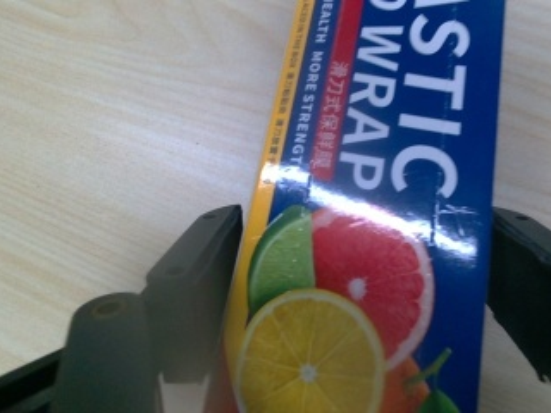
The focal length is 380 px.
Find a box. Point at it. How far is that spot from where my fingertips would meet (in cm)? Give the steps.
Where the fingertips would meet: at (356, 228), depth ~ 11.2 cm
Box: at (353, 336), depth ~ 6.2 cm
Forward = object depth - fingertip depth = 6.2 - 11.2 = -5.0 cm
Right of the fingertips ~ -0.4 cm
Down from the fingertips ~ 1.5 cm
Straight-line distance = sqrt(forward**2 + right**2 + down**2) = sqrt((-5.0)**2 + (-0.4)**2 + 1.5**2) = 5.2 cm
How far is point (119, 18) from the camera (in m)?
0.16
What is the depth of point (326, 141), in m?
0.08
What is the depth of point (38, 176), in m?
0.14
